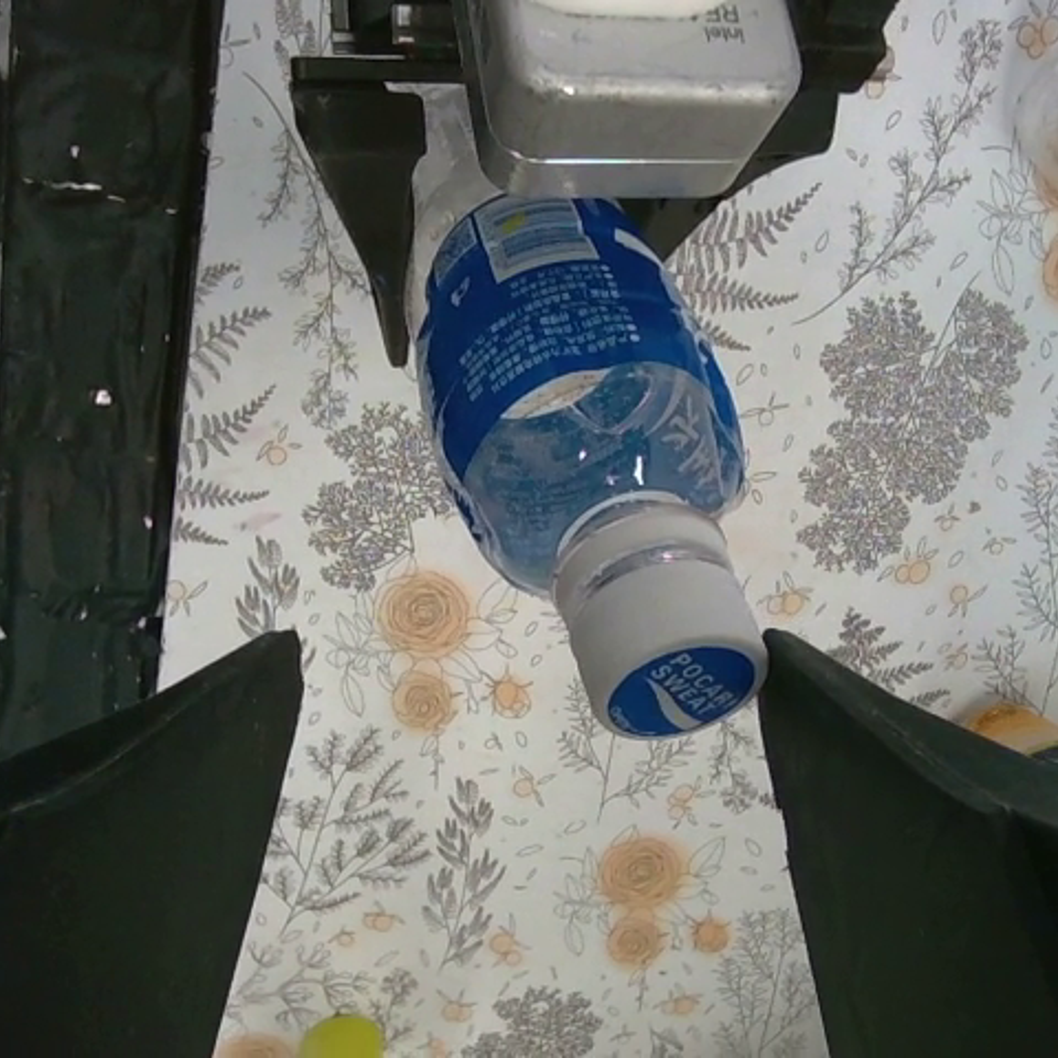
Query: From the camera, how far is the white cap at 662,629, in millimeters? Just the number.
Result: 124
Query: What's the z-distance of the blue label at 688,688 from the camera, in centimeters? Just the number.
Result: 12.9
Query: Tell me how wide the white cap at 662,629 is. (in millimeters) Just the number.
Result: 27
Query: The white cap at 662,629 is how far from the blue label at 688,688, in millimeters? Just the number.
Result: 12
